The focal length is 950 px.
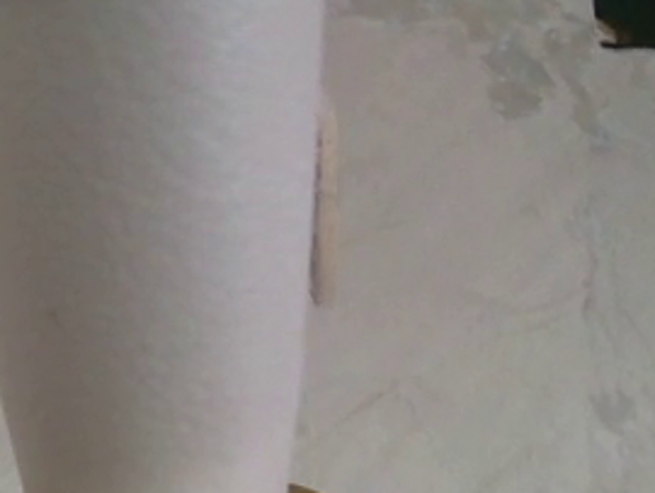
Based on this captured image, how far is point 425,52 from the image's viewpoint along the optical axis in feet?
1.56

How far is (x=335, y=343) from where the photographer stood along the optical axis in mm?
350

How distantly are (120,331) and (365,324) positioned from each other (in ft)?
1.05

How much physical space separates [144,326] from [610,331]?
0.41 metres

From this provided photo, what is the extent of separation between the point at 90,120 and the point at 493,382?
35.2 cm

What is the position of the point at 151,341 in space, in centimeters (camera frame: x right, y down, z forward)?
(-0.8, 0.4, 4.3)

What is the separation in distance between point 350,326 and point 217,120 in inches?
12.59

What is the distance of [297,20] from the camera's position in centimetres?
4.3

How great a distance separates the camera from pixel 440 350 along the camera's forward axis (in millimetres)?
374

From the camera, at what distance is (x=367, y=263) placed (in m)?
0.38

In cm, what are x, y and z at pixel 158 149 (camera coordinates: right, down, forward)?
(-0.7, -0.4, 3.9)

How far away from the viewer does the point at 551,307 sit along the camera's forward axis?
419 millimetres

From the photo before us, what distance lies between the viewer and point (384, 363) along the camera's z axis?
0.36 m

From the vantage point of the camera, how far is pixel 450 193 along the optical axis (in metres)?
0.43

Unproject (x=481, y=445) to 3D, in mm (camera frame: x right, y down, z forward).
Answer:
(53, 71, 359)

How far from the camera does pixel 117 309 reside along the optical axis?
0.04 m

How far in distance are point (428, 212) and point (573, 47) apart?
188 millimetres

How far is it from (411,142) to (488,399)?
0.400ft
